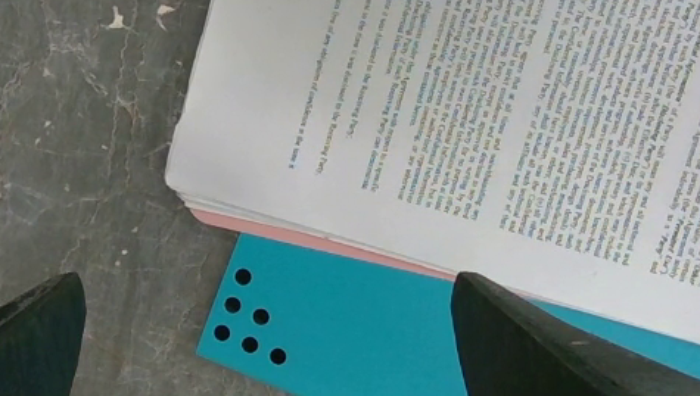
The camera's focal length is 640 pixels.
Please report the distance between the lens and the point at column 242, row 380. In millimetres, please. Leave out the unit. 331
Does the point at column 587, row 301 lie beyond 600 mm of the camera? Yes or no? no
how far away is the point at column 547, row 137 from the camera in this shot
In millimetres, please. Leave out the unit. 299
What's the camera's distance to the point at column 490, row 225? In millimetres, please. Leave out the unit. 301
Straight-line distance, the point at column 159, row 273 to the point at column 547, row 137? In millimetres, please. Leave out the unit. 200
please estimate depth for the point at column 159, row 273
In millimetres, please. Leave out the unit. 324
